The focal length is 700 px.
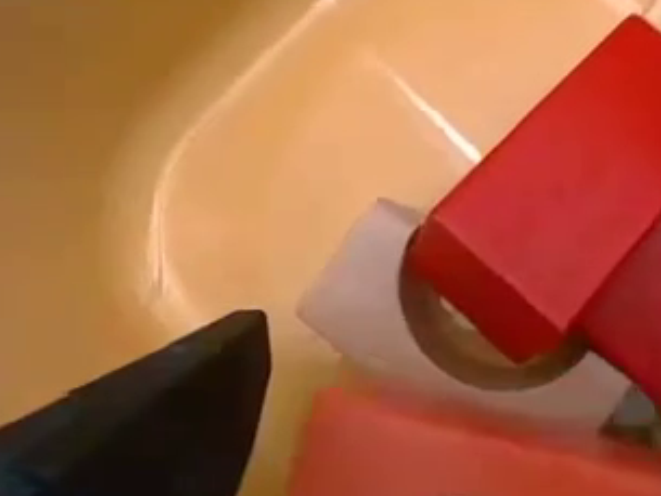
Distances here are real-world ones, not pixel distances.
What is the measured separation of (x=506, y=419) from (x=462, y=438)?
0.57 inches

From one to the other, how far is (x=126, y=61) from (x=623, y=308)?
0.11 m

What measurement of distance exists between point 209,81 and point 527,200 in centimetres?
8.7

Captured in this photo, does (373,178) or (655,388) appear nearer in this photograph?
(655,388)

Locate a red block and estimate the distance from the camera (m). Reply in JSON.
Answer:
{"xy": [588, 189], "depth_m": 0.112}

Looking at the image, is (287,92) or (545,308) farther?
(287,92)

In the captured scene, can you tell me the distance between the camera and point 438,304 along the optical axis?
0.14 meters

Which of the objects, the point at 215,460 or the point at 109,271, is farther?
the point at 109,271

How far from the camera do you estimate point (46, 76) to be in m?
0.14

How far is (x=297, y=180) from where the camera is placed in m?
0.17

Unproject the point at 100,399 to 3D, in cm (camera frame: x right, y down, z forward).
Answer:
(-2.4, 1.6, 8.1)

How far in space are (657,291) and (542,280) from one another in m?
0.03

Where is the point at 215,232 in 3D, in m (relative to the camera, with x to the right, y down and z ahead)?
(-0.026, -0.004, 0.172)

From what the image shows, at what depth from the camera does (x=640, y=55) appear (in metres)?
0.12

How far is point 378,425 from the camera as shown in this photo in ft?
0.37

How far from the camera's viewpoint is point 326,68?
6.48 inches

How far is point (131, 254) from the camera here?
0.17 meters

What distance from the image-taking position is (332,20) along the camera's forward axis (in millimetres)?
164
